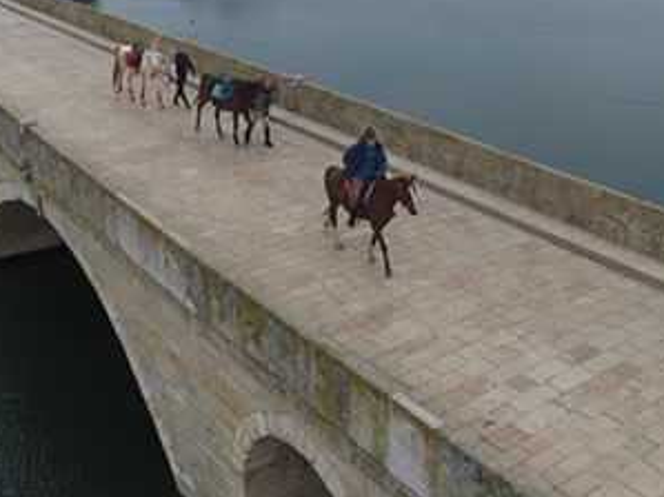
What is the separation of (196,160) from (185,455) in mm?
4854

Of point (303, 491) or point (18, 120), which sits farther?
point (18, 120)

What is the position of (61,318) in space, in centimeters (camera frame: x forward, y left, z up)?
(1834, 584, -151)

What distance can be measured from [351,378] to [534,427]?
168 centimetres

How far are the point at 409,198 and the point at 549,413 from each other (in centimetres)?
301

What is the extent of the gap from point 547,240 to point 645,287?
1448 millimetres

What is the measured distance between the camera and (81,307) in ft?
61.6

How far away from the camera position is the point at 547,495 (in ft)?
23.9

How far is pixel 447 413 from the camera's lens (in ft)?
26.9

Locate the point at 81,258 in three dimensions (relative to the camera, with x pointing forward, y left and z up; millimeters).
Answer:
(13185, 3902, -157)

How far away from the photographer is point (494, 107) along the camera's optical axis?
1287 inches

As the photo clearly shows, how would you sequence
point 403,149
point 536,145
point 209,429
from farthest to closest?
1. point 536,145
2. point 403,149
3. point 209,429

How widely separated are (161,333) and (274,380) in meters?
2.71

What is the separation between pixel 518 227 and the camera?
11838mm

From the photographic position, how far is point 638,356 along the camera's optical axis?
914 centimetres

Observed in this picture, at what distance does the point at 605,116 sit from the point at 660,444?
26.0 m

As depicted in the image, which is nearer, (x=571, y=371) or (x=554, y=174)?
(x=571, y=371)

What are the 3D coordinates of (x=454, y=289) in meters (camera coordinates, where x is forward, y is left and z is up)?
(10.32, -1.41, -0.47)

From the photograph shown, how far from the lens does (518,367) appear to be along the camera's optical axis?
29.2 ft

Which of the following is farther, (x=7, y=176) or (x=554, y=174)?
(x=7, y=176)

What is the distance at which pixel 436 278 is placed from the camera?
34.6 ft

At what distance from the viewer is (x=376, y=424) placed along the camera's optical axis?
25.7 feet

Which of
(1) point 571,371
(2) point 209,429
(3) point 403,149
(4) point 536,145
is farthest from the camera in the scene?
(4) point 536,145
